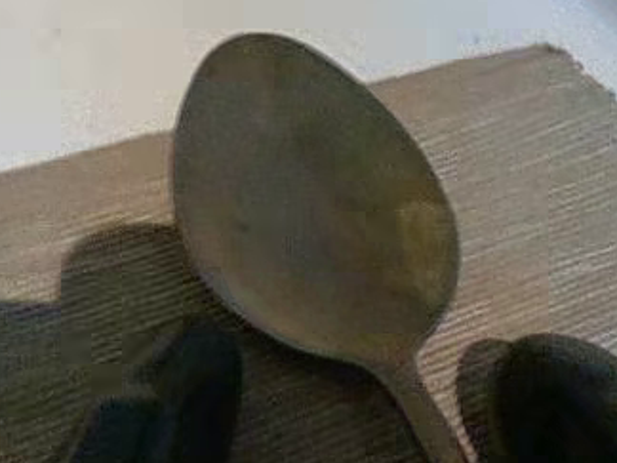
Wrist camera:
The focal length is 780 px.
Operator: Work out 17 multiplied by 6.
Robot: 17 multiplied by 6 is 102.
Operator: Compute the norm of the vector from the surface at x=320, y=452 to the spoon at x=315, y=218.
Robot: 40 millimetres
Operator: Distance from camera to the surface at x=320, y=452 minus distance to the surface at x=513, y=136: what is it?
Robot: -41 millimetres
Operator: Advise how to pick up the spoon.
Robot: Grip it by the handle.
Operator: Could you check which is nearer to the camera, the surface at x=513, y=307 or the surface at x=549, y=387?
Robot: The surface at x=549, y=387
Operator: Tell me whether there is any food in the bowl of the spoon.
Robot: No, the bowl of the spoon looks empty.
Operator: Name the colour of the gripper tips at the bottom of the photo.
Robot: The gripper tips are black.
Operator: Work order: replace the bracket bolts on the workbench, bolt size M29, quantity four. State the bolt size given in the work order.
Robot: M29
